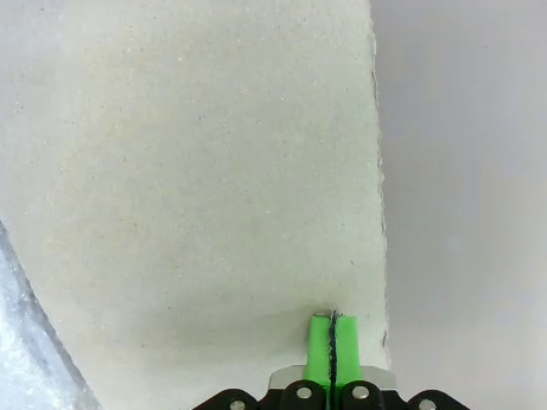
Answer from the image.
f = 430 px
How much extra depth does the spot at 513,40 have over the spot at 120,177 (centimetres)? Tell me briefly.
Looks like 7.8 centimeters.
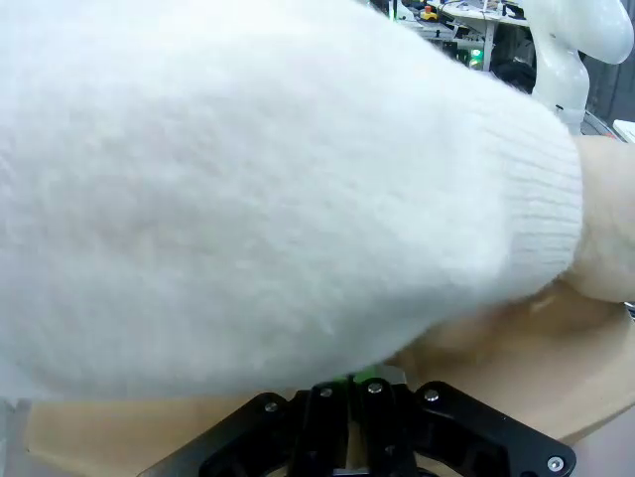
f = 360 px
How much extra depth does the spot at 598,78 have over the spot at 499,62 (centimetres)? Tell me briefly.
Looks like 52.7 centimeters.
